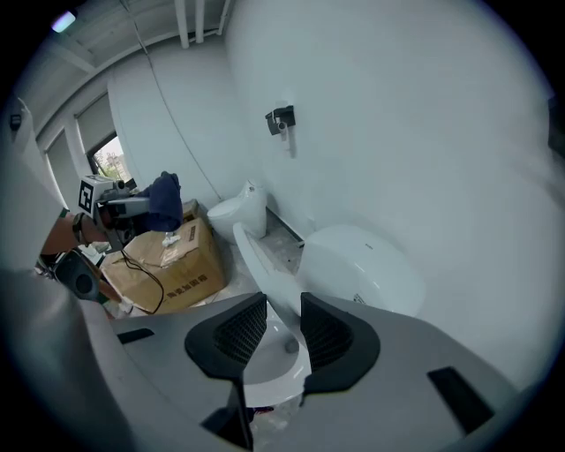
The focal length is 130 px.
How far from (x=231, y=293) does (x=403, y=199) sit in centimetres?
120.7

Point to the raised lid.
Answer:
(257, 265)

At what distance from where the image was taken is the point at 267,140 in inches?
40.29

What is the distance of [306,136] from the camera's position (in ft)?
2.02

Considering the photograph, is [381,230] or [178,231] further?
[178,231]

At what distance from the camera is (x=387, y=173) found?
36.0 cm

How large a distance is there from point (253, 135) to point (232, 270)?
4.536 ft

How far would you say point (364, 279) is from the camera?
25.9 centimetres

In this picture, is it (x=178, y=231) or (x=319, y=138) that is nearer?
(x=319, y=138)

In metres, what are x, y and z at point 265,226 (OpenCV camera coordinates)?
(-0.220, -0.021, 1.444)

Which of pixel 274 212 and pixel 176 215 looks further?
pixel 274 212

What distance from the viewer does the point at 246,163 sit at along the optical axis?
5.129ft

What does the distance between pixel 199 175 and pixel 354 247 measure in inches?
69.56

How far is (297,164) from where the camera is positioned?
0.82 meters

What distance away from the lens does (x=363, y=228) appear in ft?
1.83

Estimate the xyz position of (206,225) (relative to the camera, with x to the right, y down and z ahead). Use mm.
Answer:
(-832, -30, 1278)

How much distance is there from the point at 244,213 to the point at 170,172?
1.10m

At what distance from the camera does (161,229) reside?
190 mm
